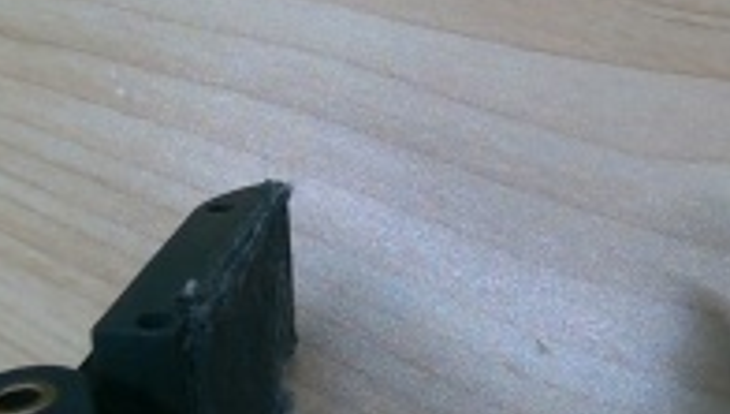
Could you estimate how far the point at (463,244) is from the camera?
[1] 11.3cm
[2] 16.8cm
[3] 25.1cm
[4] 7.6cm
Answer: [1]
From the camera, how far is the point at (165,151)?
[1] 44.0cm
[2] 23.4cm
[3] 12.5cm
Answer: [3]
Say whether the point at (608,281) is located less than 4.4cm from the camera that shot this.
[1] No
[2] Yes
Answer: [1]
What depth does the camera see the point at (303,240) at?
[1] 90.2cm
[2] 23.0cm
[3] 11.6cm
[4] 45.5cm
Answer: [3]
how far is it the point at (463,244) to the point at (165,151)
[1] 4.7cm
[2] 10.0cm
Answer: [1]
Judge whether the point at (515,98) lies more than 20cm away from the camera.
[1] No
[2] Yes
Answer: [1]
